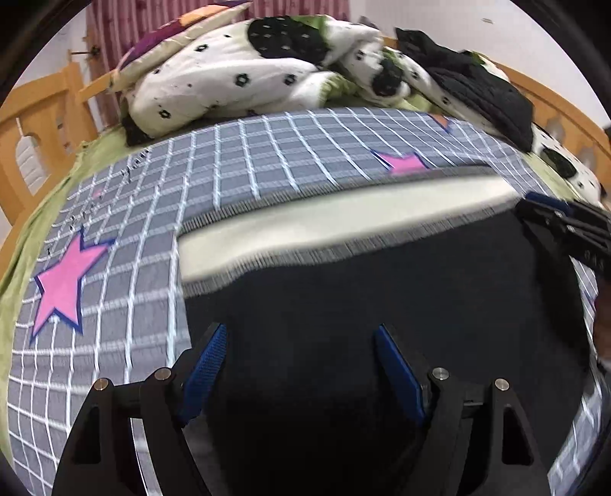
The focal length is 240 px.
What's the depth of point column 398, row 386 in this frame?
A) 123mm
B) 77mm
B)
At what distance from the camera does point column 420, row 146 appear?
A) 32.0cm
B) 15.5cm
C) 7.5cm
A)
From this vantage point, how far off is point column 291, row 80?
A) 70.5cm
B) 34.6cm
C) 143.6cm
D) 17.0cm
B)
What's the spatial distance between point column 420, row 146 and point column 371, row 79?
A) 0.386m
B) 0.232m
B)
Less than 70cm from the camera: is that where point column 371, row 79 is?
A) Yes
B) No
A)
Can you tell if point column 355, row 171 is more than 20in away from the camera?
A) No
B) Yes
A)
